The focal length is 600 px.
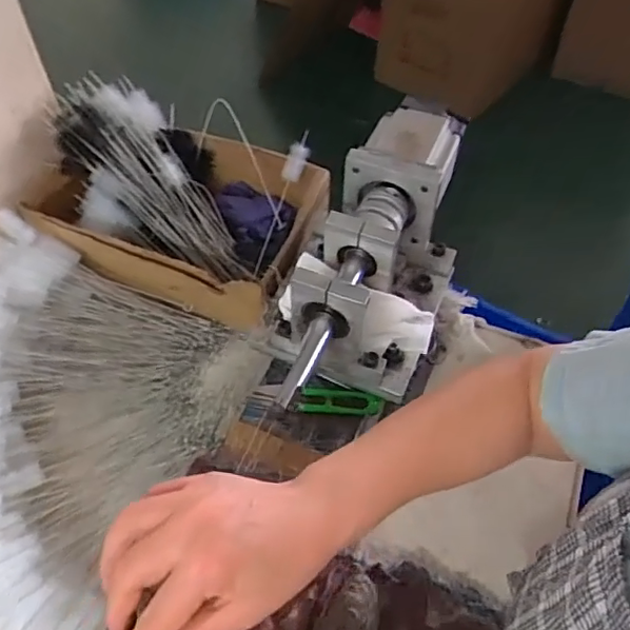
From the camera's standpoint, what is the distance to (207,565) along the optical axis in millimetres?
299

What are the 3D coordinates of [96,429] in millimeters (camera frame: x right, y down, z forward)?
(-201, 105, 553)

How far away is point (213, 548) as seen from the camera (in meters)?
0.30

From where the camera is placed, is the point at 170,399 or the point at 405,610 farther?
the point at 170,399

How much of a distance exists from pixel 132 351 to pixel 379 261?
26.3cm

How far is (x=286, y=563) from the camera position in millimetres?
314

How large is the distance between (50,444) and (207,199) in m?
0.30

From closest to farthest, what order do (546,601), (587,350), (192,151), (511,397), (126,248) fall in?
(546,601)
(587,350)
(511,397)
(126,248)
(192,151)

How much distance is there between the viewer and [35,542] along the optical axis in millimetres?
461

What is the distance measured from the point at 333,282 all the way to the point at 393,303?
8.5 centimetres

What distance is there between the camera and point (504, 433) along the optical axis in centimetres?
42.0

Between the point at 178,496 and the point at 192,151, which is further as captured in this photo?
the point at 192,151

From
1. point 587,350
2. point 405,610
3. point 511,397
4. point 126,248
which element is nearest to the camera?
point 587,350

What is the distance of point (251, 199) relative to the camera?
684mm

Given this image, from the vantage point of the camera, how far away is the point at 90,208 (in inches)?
26.01

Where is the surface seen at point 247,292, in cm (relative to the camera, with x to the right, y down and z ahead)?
(-6.4, -2.1, 56.4)

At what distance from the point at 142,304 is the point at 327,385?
0.21 metres

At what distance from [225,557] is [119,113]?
517 millimetres

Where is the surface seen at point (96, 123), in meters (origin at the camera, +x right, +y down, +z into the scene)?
(-0.233, -0.204, 0.643)

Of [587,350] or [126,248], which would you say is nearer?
[587,350]

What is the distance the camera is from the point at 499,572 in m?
0.49

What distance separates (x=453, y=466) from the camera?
1.351ft

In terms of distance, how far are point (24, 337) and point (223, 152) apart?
0.30m
